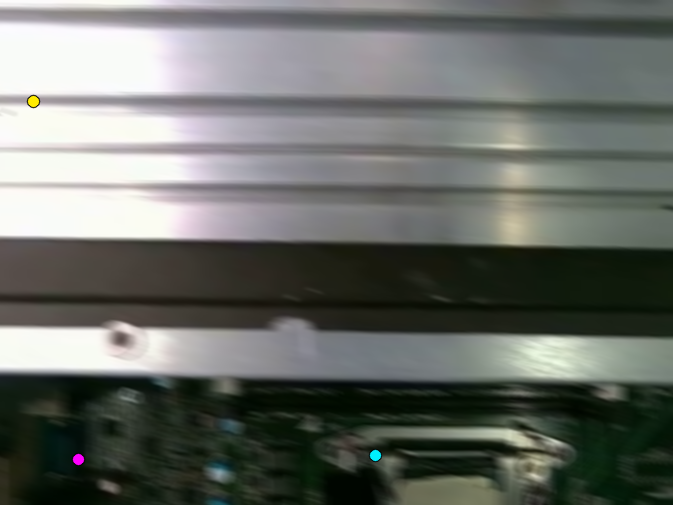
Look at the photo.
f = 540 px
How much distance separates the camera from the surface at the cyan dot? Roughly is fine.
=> 8 inches.
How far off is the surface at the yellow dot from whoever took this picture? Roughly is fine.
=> 10 inches.
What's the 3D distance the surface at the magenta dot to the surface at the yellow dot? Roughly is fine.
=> 6 inches.
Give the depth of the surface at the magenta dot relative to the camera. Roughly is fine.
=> 8 inches.
